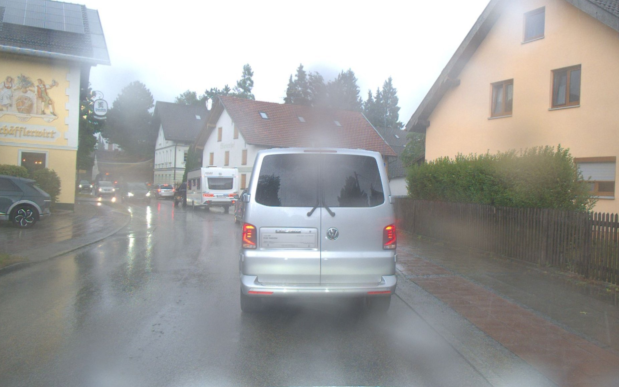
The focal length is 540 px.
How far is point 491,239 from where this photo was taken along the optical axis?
11860 mm

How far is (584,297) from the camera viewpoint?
23.8 feet

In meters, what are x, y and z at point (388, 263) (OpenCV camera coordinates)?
(0.86, 0.73, 5.89)

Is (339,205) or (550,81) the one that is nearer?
(339,205)

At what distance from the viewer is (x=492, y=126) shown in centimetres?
1895

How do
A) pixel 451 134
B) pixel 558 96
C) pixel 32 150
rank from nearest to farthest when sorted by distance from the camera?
1. pixel 558 96
2. pixel 451 134
3. pixel 32 150

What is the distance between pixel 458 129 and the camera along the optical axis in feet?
67.1

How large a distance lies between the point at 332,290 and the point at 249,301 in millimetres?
904

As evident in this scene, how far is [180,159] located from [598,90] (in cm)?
5937

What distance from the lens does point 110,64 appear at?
24855 millimetres

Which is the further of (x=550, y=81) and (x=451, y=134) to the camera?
(x=451, y=134)

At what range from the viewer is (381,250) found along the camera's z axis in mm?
5968

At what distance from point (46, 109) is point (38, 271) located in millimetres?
17125

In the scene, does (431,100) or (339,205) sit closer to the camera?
(339,205)

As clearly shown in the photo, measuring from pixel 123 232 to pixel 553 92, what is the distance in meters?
15.1

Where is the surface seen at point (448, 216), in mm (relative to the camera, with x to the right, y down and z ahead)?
(3650, 577, 14107)

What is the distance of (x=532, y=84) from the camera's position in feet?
57.0

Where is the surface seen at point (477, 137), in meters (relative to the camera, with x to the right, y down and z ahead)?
(6.15, -1.94, 19.57)

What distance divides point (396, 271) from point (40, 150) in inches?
908

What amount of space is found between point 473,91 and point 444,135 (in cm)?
215

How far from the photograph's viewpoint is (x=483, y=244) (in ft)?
40.4

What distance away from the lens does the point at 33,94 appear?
963 inches

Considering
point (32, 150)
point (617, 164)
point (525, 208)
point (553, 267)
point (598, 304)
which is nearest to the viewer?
point (598, 304)
